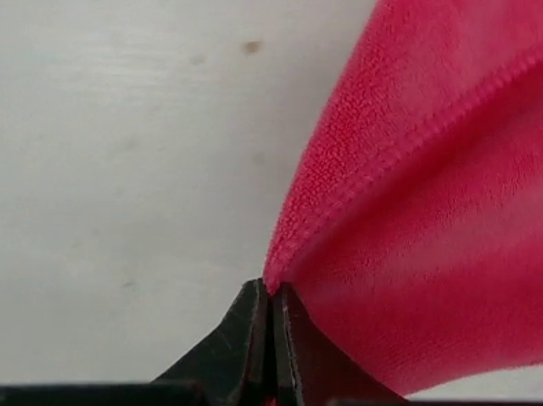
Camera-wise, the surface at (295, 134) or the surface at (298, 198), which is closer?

The surface at (298, 198) is the nearer one.

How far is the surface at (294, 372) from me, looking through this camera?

The depth is 3.3 inches.

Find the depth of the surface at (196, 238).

9.9 inches from the camera.

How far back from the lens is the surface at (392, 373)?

Somewhere near 7.1 inches.

